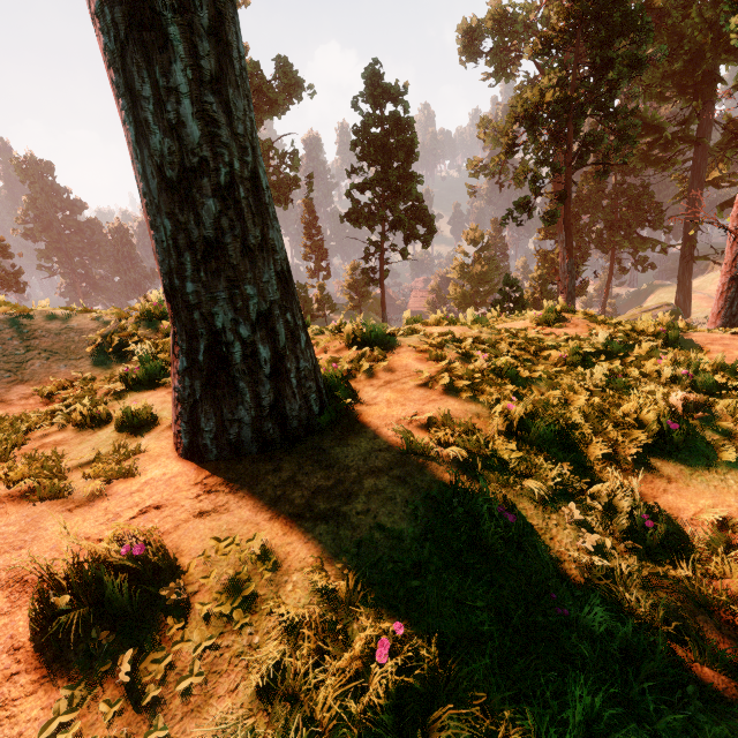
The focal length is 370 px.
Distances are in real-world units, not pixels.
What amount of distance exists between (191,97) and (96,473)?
3.24 metres

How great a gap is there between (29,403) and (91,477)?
2679 mm

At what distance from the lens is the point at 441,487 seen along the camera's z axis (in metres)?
2.98

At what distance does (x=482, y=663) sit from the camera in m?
1.85

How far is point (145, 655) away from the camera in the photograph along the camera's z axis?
1997 mm

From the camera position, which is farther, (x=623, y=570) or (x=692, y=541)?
(x=692, y=541)

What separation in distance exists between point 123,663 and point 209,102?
11.4ft

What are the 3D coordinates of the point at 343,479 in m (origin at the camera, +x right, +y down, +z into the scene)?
(-0.22, 0.91, 3.06)

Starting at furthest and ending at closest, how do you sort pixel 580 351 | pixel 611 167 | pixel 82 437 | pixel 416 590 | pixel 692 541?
pixel 611 167
pixel 580 351
pixel 82 437
pixel 692 541
pixel 416 590

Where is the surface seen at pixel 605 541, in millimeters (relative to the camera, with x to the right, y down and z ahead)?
(1746, 1270, 2719)

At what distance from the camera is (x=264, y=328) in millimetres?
3188

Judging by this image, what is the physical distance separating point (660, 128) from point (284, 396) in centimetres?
5067

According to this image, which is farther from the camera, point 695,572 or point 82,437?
point 82,437

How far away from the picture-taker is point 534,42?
22.6 m

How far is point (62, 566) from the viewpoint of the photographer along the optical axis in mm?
2332

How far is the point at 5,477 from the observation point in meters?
3.33

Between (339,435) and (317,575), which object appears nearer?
(317,575)

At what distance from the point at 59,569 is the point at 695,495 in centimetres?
510

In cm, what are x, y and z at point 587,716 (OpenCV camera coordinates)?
(97, 154, 163)

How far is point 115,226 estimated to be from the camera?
78.2 m

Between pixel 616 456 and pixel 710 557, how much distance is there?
114 centimetres

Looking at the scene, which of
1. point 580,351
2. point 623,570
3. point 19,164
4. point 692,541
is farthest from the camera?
point 19,164

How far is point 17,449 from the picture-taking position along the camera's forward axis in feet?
12.8
